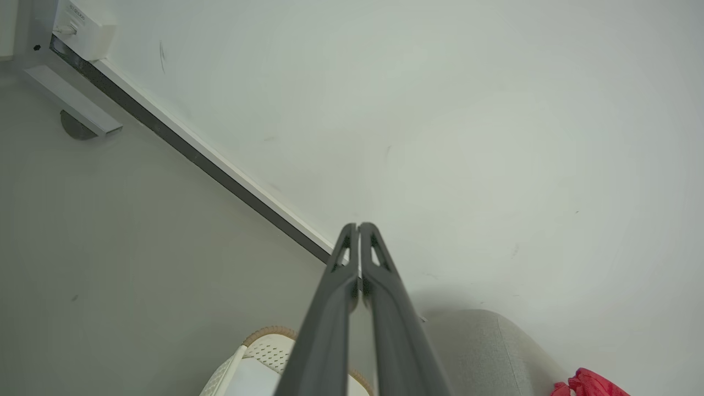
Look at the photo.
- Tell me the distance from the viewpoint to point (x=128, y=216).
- 49.1 cm
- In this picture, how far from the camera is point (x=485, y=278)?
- 75.6 cm
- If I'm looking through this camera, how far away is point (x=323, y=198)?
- 67.9 cm
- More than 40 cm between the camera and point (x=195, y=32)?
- yep
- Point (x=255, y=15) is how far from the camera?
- 47.7 cm
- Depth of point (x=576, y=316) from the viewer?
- 78.4 cm
